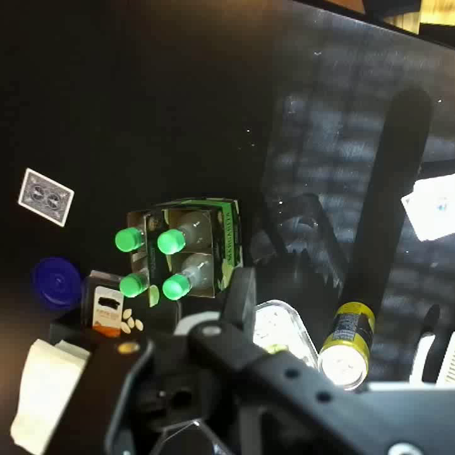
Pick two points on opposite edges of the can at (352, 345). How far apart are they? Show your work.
Physical size ~ 5.1 cm
Edge pixels: (328, 335), (370, 353)
Apparent size = sqrt((370 - 328)**2 + (353 - 335)**2) = 46 px
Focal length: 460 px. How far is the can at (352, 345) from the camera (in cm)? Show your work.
Depth = focal length * physical size / apparent size = 460 * 5.1 / 46 = 51.0 cm
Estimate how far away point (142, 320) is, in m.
0.75
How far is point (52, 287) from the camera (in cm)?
77.6
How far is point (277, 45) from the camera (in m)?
0.61
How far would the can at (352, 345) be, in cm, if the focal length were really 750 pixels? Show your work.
Depth = focal length * physical size / apparent size = 750 * 5.1 / 46 = 83.2 cm
